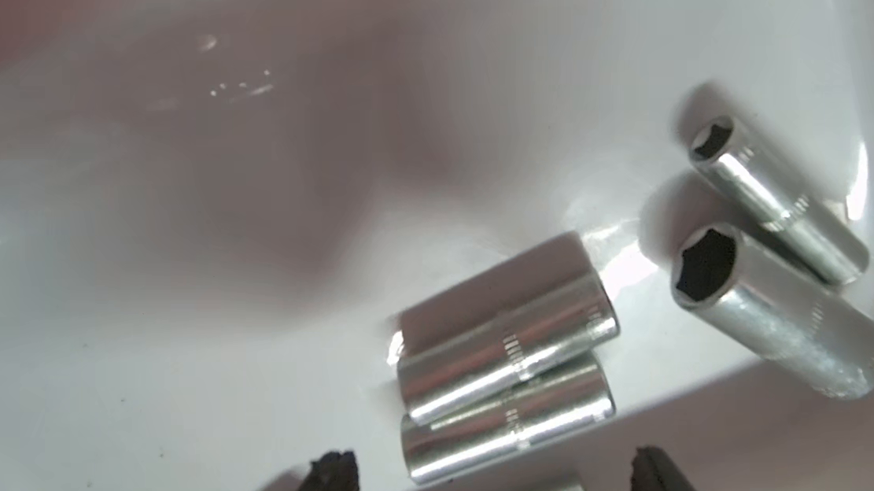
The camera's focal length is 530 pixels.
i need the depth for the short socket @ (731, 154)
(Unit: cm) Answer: around 10.4cm
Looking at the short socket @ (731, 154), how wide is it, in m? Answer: around 0.012m
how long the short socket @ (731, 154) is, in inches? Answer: around 1.8in
